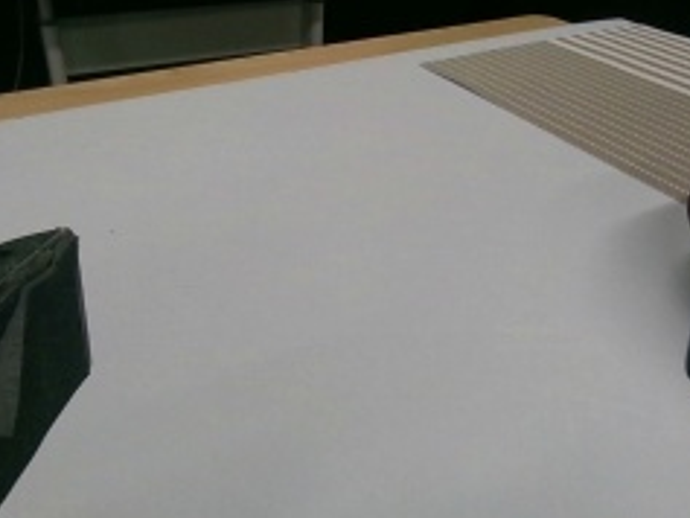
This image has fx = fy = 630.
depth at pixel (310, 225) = 12.4 inches
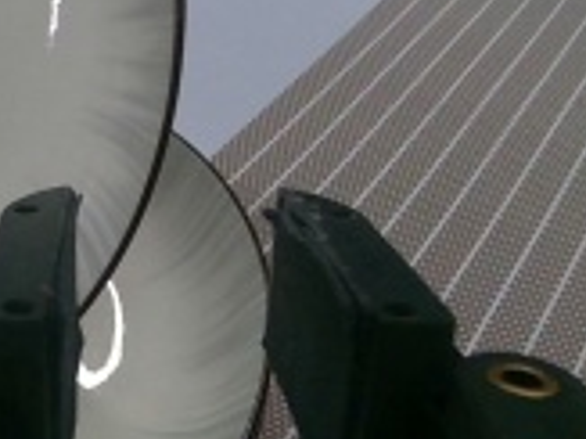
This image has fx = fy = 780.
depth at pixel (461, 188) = 10.9 inches
